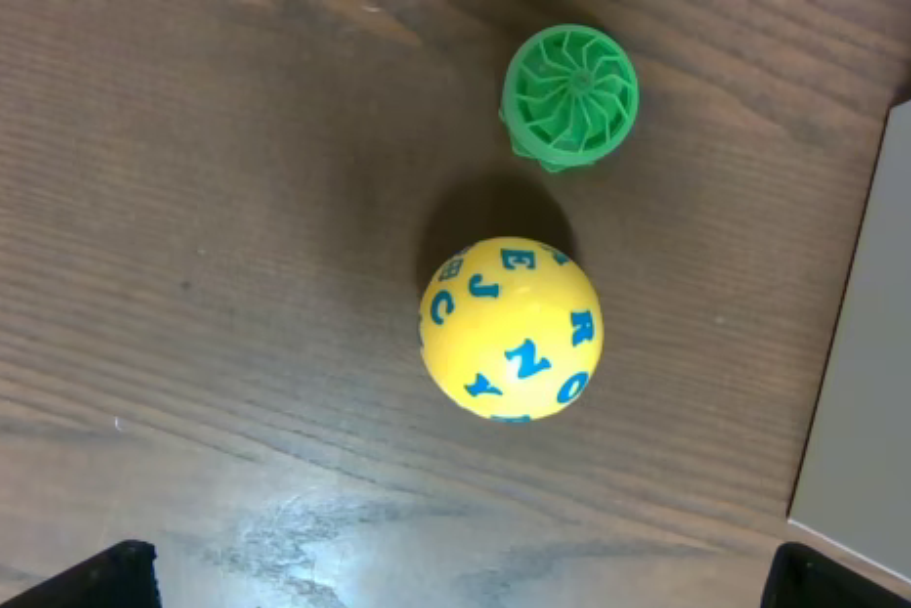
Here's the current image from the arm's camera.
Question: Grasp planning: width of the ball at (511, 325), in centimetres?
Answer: 6.2

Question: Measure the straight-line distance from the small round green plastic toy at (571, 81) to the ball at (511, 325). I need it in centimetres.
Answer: 10.3

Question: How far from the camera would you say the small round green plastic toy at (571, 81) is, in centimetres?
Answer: 23.7

